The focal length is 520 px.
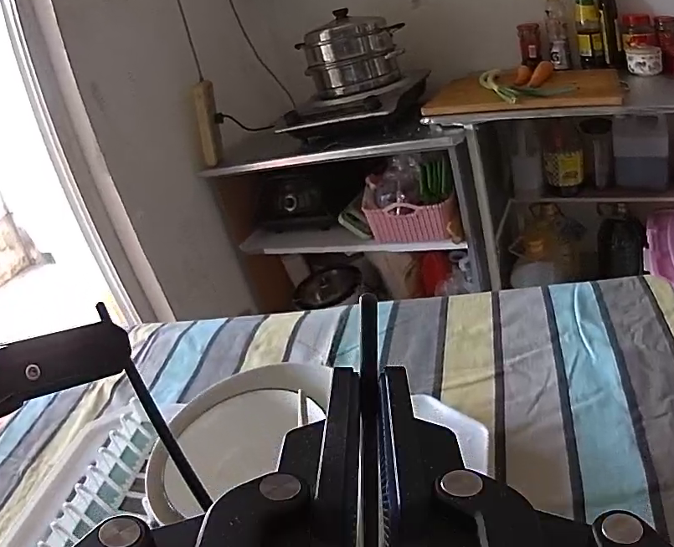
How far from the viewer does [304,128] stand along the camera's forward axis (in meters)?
1.211

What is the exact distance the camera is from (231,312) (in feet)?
5.028

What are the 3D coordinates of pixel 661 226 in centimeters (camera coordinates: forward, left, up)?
(115.3, -84.4, 11.8)

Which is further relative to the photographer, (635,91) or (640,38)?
(640,38)

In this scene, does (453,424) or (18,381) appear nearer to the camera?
(18,381)

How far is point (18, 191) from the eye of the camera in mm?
2842

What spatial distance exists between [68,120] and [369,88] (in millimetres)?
754

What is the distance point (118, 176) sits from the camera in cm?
116.0

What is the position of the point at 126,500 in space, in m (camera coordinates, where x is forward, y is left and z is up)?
(0.381, 0.180, -0.192)

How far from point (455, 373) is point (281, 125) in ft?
3.146

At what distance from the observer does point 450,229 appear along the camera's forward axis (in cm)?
118.4

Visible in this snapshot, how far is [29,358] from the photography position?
132 millimetres

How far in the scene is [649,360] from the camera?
0.360m

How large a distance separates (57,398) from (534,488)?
0.538 m

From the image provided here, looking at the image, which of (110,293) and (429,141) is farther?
(110,293)

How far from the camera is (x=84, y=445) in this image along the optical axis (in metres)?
0.455

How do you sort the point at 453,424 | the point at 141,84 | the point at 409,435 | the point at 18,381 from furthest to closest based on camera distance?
the point at 141,84 → the point at 453,424 → the point at 18,381 → the point at 409,435

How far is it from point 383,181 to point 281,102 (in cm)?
59.9

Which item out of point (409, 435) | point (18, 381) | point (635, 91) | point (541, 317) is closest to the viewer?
point (409, 435)

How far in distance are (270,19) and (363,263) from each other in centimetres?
86.2

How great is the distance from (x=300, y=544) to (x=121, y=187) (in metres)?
1.241

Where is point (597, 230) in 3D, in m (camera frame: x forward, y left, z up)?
(1.383, -0.766, 0.123)

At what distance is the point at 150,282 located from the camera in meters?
1.304
